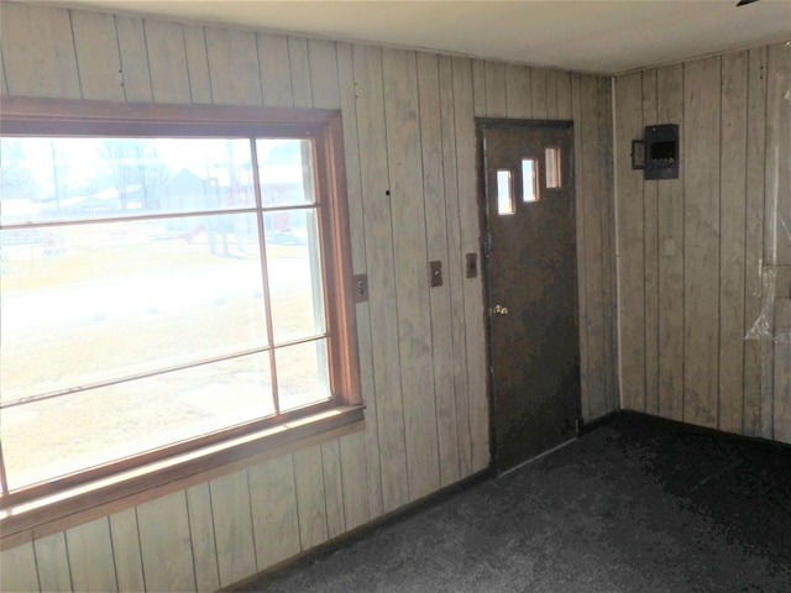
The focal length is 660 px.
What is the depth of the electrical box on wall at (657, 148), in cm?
398.2
